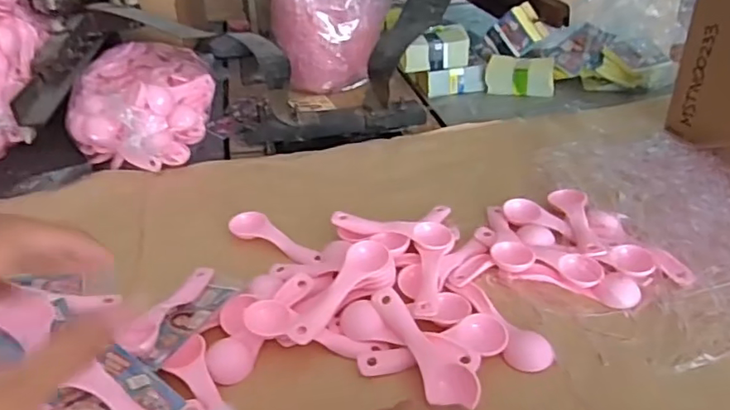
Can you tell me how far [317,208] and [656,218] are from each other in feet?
1.099

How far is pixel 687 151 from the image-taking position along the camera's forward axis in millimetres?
622

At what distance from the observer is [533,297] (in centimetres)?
45.8

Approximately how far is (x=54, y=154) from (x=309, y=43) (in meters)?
0.359

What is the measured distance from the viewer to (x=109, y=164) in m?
0.669

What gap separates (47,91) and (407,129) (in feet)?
1.478

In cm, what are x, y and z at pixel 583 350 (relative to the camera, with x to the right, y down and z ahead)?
(16.3, 10.9, 41.4)

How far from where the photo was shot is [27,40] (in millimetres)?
690

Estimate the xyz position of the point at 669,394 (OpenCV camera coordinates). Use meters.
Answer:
(0.209, 0.131, 0.382)

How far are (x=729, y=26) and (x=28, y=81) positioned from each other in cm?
79.4

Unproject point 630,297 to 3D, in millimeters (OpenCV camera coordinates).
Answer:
(214, 74, 447)

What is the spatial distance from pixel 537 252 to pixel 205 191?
0.349 meters

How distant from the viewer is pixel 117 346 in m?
0.392

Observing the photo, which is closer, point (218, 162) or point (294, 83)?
point (218, 162)

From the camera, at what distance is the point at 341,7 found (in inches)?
30.15

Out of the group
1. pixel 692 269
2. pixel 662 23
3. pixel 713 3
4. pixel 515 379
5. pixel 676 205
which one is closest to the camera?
pixel 515 379

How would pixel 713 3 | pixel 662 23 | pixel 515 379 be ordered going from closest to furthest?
pixel 515 379, pixel 713 3, pixel 662 23

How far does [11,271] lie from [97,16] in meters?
0.779

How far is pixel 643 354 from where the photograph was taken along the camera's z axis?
407 mm

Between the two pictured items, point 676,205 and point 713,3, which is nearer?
point 676,205

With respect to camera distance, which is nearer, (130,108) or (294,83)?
(130,108)

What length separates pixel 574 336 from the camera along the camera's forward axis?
424 mm

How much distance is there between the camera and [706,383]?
385mm
